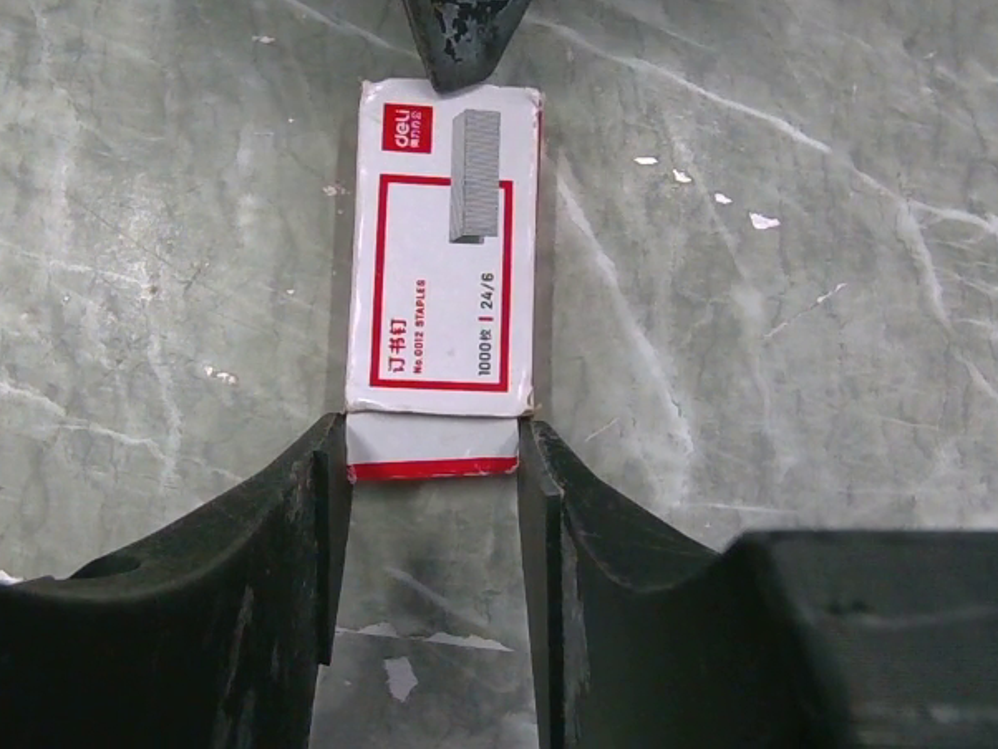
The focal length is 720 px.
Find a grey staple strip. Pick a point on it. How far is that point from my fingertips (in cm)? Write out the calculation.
Where the fingertips would meet: at (437, 438), depth ≈ 14.9 cm
Grey staple strip: at (474, 217), depth ≈ 14.3 cm
Forward = object depth − fingertip depth = 14.3 − 14.9 = -0.6 cm
Right of the fingertips ≈ 0.8 cm
Down from the fingertips ≈ -4.4 cm
Straight-line distance = √(forward² + right² + down²) = √((-0.6)² + 0.8² + (-4.4)²) = 4.5 cm
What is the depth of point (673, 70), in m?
0.17
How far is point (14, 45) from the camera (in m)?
0.16
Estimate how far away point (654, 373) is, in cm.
16.0
